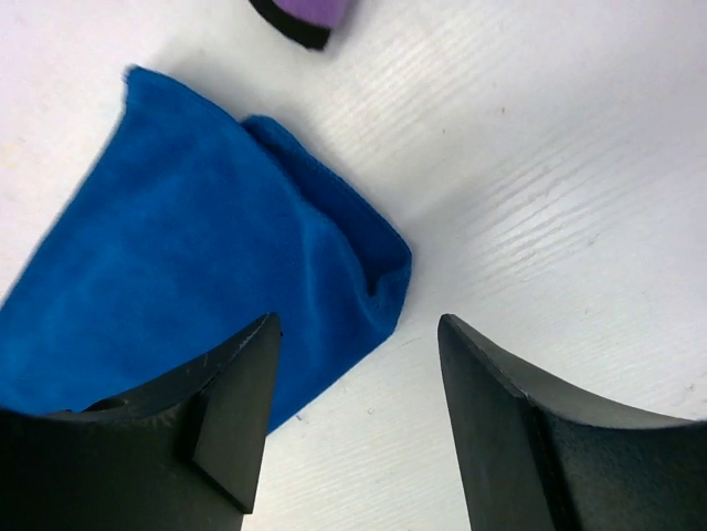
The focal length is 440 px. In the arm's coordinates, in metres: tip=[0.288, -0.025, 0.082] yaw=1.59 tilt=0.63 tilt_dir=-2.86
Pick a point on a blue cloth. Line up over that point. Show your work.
Blue cloth: pixel (204, 224)
Going straight down, the gripper lands at: (383, 275)
Offset right in the image: about -0.091 m
Offset up in the image: about 0.023 m
Image right, in the arm's axes = (cos(yaw), sin(yaw)) = (cos(1.59), sin(1.59)) = (-0.019, 1.000)
Image up, in the arm's axes = (-sin(yaw), cos(yaw)) = (-1.000, -0.019)
Move = offset right * image right + offset up * image up = -0.091 * (-0.019, 1.000) + 0.023 * (-1.000, -0.019) = (-0.021, -0.091) m
Target = tip + move = (0.288, -0.025) + (-0.021, -0.091) = (0.267, -0.116) m
Distance to move = sqrt((-0.021)^2 + (-0.091)^2) = 0.093 m
Lined up before moving (within 0.02 m)? 0.093 >= 0.02, so no
